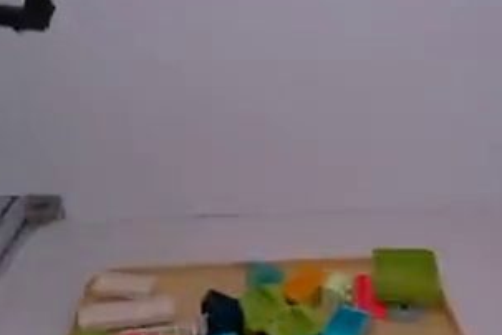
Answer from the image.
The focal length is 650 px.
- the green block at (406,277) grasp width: 0.064 metres
